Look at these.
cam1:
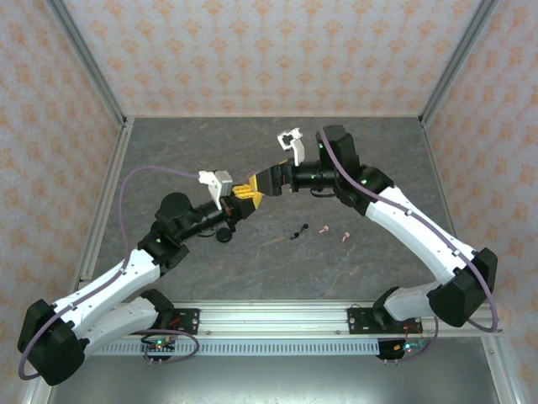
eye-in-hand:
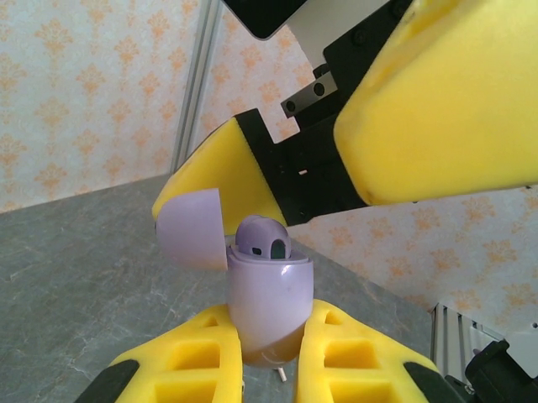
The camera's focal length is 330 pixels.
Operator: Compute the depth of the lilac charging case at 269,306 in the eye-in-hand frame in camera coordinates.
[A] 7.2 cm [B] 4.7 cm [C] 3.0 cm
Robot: [A]
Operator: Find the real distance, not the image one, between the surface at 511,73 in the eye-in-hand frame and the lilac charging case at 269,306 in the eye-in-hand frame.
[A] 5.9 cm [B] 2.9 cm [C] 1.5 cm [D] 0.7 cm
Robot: [A]
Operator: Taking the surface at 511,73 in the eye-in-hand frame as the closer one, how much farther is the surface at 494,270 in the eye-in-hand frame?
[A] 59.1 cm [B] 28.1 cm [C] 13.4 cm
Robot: [A]
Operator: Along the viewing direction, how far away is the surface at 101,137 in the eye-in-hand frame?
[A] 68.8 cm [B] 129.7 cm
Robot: [A]
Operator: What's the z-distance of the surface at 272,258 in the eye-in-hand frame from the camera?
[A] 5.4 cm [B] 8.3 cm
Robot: [B]
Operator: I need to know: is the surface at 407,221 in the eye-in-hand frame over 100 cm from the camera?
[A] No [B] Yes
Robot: [A]
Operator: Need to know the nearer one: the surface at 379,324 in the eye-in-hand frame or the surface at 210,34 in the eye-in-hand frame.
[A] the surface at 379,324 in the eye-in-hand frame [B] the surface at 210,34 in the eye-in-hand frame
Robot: [A]
